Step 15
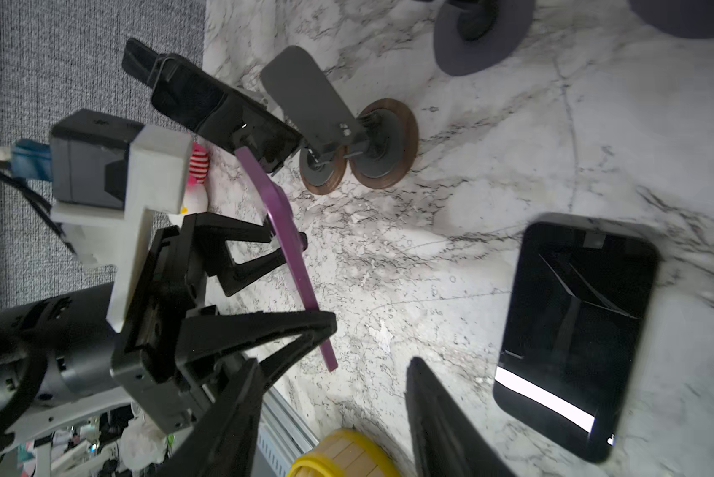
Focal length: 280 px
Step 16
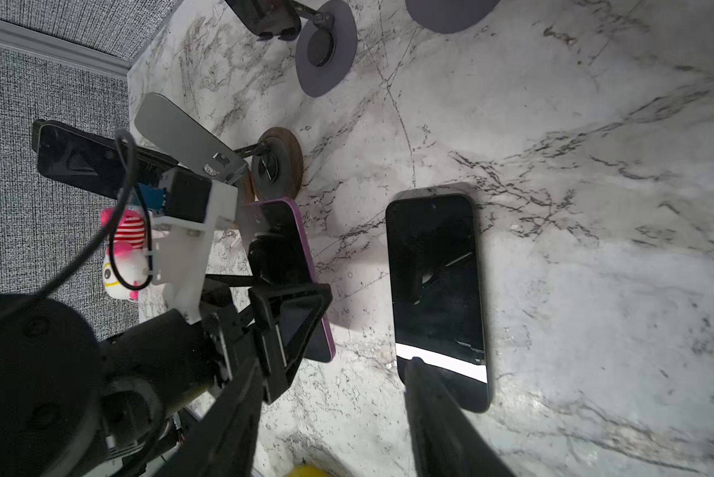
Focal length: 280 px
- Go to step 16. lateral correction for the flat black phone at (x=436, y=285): right
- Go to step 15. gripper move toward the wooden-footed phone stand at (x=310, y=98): left: 1 cm, up: 6 cm, forward: 20 cm
